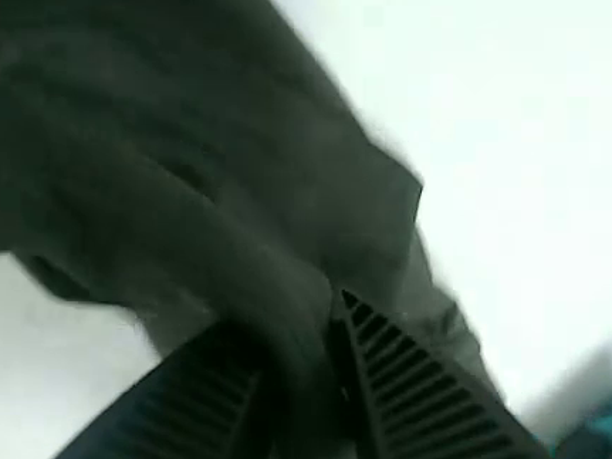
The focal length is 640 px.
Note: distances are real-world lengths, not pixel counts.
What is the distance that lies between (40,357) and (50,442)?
0.95 inches

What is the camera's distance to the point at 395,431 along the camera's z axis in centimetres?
9.1

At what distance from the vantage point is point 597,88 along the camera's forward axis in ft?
0.76

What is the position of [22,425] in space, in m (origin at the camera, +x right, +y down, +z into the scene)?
(-0.076, 0.052, 0.179)

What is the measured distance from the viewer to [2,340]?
17.4 cm

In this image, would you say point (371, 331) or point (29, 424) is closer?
point (371, 331)

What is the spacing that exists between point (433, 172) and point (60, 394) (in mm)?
131

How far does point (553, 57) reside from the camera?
0.738ft

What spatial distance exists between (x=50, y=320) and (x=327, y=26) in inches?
4.56

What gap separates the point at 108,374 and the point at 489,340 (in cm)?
12.8

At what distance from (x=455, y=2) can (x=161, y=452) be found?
17.5 centimetres

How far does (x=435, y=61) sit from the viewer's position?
0.21 meters

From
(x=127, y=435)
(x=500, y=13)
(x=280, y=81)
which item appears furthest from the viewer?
(x=500, y=13)

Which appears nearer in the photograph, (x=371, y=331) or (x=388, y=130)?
(x=371, y=331)

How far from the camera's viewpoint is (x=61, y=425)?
0.18 m

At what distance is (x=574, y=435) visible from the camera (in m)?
0.23

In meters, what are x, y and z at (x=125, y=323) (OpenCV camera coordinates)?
(-0.050, 0.026, 0.183)

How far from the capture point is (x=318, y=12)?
0.19m

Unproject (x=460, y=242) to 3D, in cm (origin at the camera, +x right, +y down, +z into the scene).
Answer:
(5.3, 0.4, 22.0)

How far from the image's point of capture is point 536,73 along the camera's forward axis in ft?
0.73

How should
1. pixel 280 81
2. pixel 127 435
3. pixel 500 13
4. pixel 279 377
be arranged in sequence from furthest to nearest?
pixel 500 13, pixel 280 81, pixel 279 377, pixel 127 435

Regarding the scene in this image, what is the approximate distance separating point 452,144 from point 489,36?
0.04 metres
